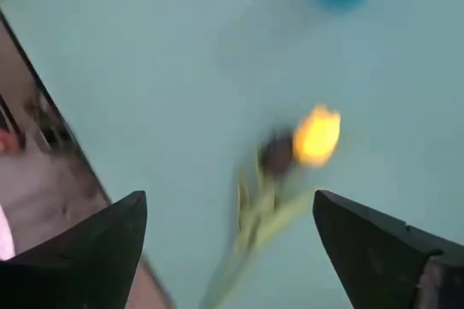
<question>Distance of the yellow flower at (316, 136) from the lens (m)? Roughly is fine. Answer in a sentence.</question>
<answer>Relative to the camera, the yellow flower at (316, 136) sits at a depth of 0.26 metres.</answer>
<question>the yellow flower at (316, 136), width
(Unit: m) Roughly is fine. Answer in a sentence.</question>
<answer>The width across the yellow flower at (316, 136) works out to 0.04 metres.</answer>
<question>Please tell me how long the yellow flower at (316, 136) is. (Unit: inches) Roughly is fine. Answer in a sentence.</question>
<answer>The overall length of the yellow flower at (316, 136) works out to 2 inches.</answer>
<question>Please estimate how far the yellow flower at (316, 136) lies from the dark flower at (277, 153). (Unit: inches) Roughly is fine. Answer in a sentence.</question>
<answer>The distance from the yellow flower at (316, 136) to the dark flower at (277, 153) is 2 inches.</answer>
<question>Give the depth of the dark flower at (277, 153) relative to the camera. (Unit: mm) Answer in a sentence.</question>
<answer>In camera coordinates, the dark flower at (277, 153) has a depth of 291 millimetres.</answer>
